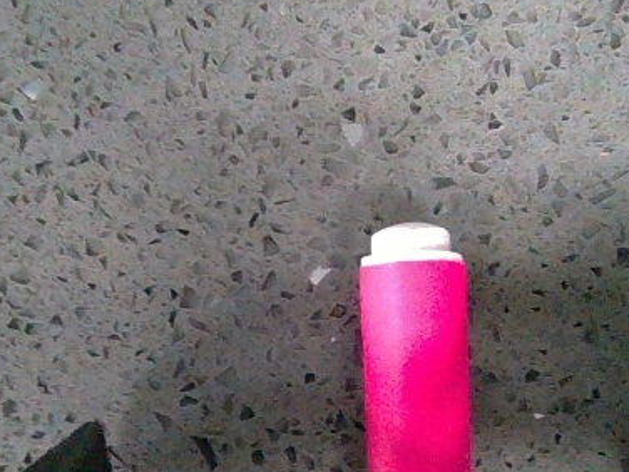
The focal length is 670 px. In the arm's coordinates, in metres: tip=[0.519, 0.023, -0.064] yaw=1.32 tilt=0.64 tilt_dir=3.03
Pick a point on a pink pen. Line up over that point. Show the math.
Pink pen: pixel (412, 288)
Spot straight below the gripper: (359, 445)
Gap right in the picture: about 0.008 m
Gap up in the picture: about 0.022 m
Picture right, in the arm's axes = (cos(yaw), sin(yaw)) = (cos(1.32), sin(1.32)) = (0.248, 0.969)
Picture up, in the arm's axes = (-sin(yaw), cos(yaw)) = (-0.969, 0.248)
Move = gap right * picture right + gap up * picture up = 0.008 * (0.248, 0.969) + 0.022 * (-0.969, 0.248) = (-0.019, 0.013) m
Target = tip + move = (0.519, 0.023) + (-0.019, 0.013) = (0.500, 0.036) m
Distance to move = sqrt((-0.019)^2 + 0.013^2) = 0.023 m
Lined up before the move (within 0.02 m)? 0.023 >= 0.02, so no
